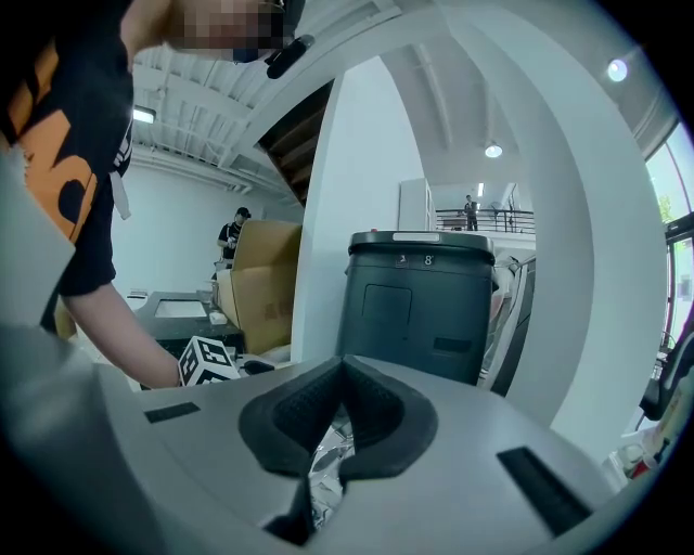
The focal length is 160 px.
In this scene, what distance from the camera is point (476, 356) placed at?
1.342 feet

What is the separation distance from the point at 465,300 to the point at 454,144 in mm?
4659

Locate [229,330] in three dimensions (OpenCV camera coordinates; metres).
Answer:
(-0.587, 0.283, 0.701)

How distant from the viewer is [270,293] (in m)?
0.83

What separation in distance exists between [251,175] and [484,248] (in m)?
3.53

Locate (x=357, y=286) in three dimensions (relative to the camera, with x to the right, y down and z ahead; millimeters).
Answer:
(44, 46, 602)

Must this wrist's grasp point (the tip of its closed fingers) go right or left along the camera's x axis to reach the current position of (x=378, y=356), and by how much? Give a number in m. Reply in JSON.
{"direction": "right", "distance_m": 0.124}

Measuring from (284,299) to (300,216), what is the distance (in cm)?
383.0

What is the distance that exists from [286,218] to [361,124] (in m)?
3.46

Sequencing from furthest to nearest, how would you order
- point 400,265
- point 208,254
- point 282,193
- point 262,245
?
point 282,193
point 208,254
point 262,245
point 400,265

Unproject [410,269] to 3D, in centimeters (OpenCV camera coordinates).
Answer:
(21.0, -1.6, 50.4)

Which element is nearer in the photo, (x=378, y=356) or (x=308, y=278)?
(x=378, y=356)

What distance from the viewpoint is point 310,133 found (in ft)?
5.23

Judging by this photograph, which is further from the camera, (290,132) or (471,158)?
(471,158)

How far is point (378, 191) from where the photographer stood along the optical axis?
1.21 m

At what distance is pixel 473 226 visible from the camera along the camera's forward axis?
446.1 cm

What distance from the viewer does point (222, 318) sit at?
0.76 m

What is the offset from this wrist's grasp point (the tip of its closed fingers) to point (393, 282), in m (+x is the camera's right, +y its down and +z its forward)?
(0.166, -0.026, 0.424)

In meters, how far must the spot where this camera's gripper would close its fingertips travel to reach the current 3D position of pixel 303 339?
0.70

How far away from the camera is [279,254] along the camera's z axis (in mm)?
812

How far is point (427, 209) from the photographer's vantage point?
148.6cm

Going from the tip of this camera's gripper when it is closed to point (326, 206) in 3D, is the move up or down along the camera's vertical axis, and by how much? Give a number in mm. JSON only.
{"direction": "up", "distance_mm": 393}

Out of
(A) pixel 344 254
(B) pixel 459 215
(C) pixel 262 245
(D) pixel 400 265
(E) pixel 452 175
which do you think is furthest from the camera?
(B) pixel 459 215

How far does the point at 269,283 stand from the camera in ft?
2.69

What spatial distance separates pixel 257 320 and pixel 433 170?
5.52m

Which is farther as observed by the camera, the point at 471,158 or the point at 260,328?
the point at 471,158

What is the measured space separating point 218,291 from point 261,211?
323.3 centimetres
